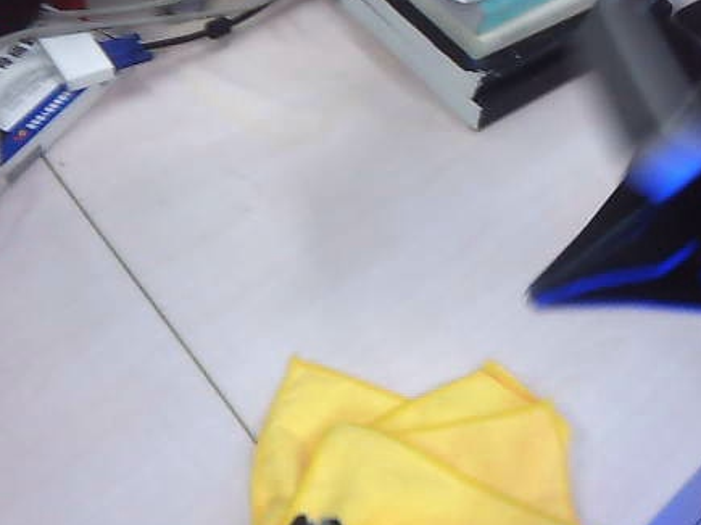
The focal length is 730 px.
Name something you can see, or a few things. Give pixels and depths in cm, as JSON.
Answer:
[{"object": "rag", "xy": [413, 503], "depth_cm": 46.6}]

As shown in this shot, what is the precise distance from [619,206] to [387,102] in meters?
0.404

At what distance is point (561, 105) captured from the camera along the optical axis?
693 mm

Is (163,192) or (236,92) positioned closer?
(163,192)

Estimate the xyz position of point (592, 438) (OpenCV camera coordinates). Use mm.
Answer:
(169, 123, 510)

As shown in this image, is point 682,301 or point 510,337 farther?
point 510,337

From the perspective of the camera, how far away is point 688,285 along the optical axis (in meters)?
0.295

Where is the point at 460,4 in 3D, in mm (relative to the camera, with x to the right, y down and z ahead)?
(94, -222, 618)

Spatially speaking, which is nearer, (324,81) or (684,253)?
(684,253)

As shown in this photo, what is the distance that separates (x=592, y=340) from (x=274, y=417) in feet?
0.807

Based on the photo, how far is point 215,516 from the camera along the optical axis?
1.515 feet

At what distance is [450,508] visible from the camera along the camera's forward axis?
46.8 cm

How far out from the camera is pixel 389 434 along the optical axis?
49.1 cm

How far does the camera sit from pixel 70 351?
0.511 meters

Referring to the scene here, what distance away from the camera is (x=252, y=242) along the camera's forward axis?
1.883 feet

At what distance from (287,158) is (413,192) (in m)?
0.111

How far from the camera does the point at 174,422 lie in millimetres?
491

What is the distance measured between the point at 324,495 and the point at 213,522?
0.226ft
